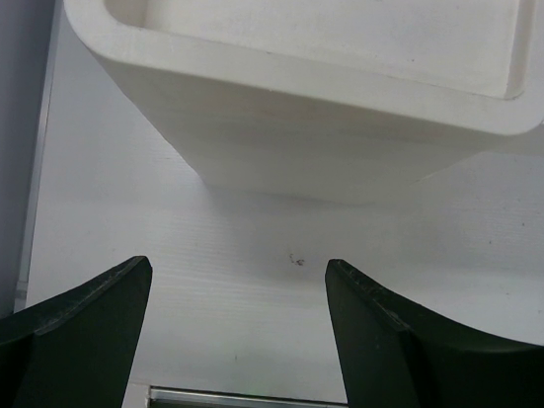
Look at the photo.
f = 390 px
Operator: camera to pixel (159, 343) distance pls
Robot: 0.378 metres
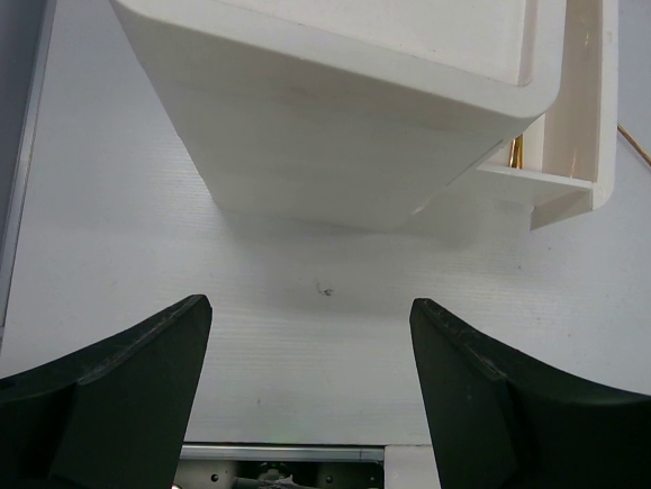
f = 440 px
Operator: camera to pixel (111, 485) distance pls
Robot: 0.081 metres
